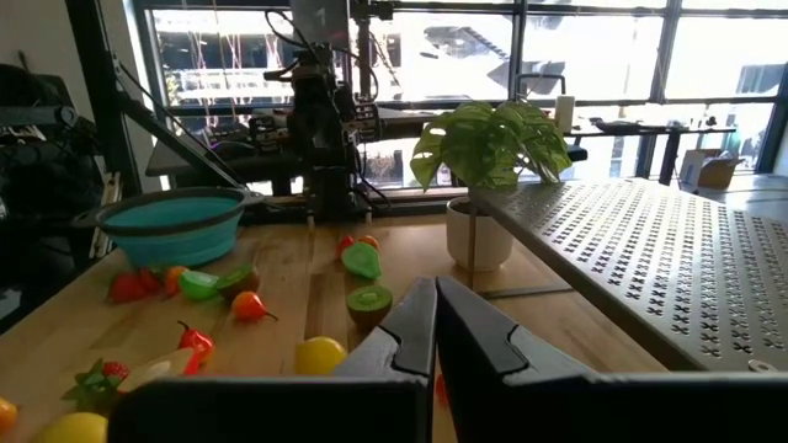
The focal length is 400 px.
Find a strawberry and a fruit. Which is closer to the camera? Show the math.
Strawberry: at (113, 368), depth ~ 32.7 cm
Fruit: at (371, 299), depth ~ 41.9 cm
Depths: 32.7 < 41.9
Closer to the camera: strawberry
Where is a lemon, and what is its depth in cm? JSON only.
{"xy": [89, 422], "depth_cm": 26.2}
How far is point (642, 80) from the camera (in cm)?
399.2
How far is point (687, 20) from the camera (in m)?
3.853
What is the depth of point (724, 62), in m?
3.992
